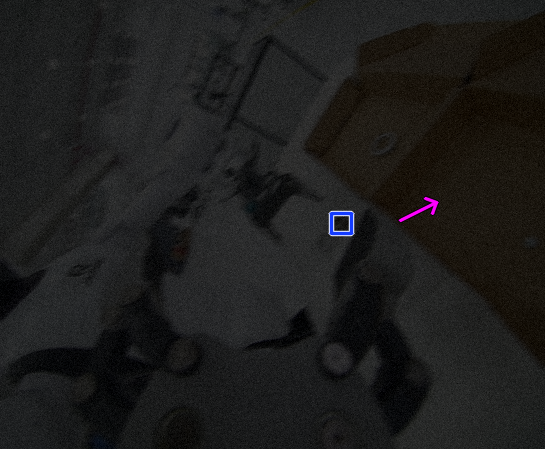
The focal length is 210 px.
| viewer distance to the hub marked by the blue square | 44.6 cm. |
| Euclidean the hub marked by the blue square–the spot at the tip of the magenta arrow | 17.7 cm. |
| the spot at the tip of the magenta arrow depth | 31.3 cm. |
